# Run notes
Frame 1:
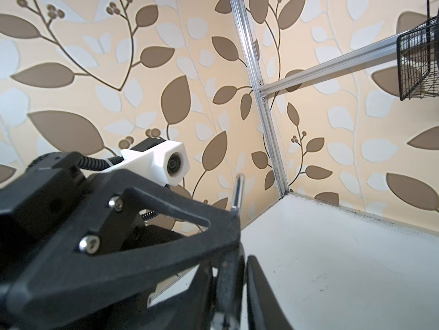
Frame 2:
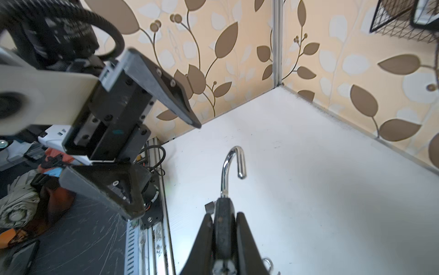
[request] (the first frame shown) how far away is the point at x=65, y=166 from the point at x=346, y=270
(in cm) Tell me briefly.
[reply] Estimated: 53.2 centimeters.
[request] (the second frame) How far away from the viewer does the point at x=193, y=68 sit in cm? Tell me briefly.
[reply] 68.6 centimeters or so.
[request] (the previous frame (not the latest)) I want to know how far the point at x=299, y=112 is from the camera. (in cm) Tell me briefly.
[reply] 62.5 centimeters from the camera.
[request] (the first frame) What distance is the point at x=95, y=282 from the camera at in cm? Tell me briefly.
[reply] About 6.7 centimeters from the camera.
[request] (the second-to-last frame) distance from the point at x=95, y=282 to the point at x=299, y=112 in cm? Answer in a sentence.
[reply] It's about 67.9 centimeters.
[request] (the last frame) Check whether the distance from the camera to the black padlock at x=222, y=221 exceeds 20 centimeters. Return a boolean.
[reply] false
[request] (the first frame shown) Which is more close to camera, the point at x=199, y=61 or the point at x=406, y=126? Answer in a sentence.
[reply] That would be the point at x=406, y=126.
